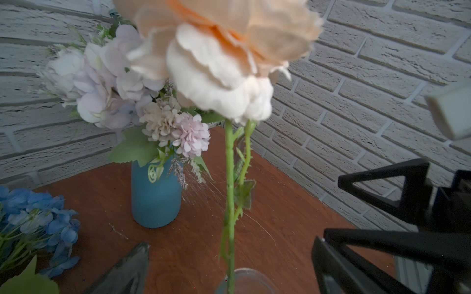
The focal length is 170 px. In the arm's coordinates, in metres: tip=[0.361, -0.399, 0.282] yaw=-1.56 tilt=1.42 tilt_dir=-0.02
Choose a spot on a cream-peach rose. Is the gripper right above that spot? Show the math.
Cream-peach rose: at (224, 64)
Where the gripper would land: below the picture
Gap right in the picture ≈ -0.023 m
Gap up in the picture ≈ 0.012 m
Picture right, in the arm's axes = (cos(yaw), sin(yaw)) = (cos(-1.56), sin(-1.56)) = (0.011, -1.000)
Picture up, in the arm's axes = (-sin(yaw), cos(yaw)) = (1.000, 0.011)
Move = gap right × picture right + gap up × picture up = -0.023 × (0.011, -1.000) + 0.012 × (1.000, 0.011) = (0.012, 0.023) m
Target = tip + move = (0.361, -0.399) + (0.012, 0.023) = (0.373, -0.376) m
Length of the move = √(0.012² + 0.023²) = 0.026 m
Lined up (within 0.02 m)? 0.026 ≥ 0.02, so no
